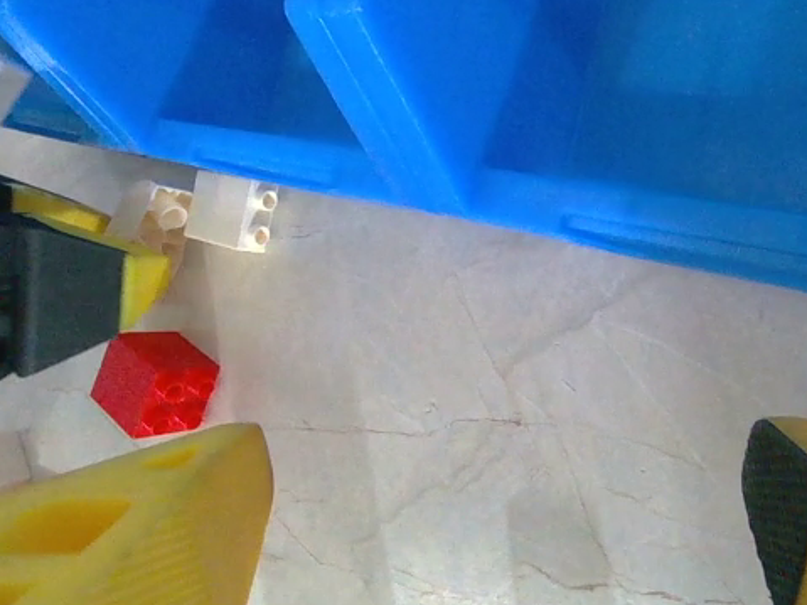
**Panning which way, right or left, would bring the white brick at 231,213 through the centre of the view before it exits?**
left

**From the camera's perspective, should a hand pushing the red brick at 155,383 sideways toward the gripper start on its right or left side?**
left

**If you ran np.fliplr on the photo, which side would the red brick at 155,383 appear on, left or right?**
right

